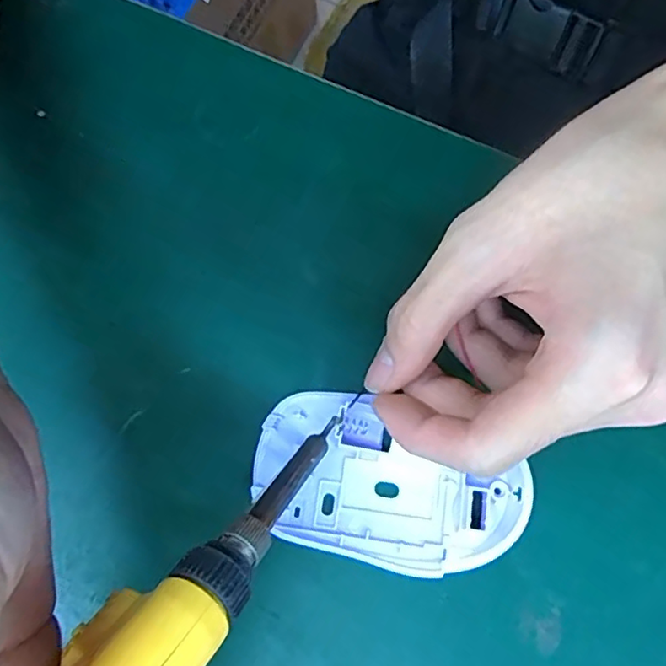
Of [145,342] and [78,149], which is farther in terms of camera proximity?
[78,149]

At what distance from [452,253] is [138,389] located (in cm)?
13.5

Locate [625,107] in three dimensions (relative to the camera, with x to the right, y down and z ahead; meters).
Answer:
(0.086, -0.066, 0.174)

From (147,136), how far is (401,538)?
0.677ft

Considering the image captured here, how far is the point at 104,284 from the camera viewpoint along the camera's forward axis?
25.1cm

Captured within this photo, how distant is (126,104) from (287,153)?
0.081 meters

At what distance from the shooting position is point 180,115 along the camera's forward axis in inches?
10.76

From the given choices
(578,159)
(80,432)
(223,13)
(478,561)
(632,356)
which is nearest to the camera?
(632,356)

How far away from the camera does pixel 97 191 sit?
0.859 ft

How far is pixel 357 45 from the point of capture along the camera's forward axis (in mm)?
389

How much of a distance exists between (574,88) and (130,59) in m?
0.228

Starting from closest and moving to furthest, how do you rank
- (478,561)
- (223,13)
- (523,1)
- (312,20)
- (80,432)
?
(478,561) < (80,432) < (523,1) < (223,13) < (312,20)

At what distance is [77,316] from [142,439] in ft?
0.200

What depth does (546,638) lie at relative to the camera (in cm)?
20.1

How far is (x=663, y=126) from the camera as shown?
0.170 metres

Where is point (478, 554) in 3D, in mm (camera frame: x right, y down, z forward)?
(51, 77, 205)

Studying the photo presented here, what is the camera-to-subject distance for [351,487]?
216 millimetres

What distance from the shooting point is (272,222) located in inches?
10.17

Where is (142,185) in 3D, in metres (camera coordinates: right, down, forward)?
(-0.086, -0.066, 0.264)

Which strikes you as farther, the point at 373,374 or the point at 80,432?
the point at 80,432

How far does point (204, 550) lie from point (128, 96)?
0.726 feet

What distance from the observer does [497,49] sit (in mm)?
328
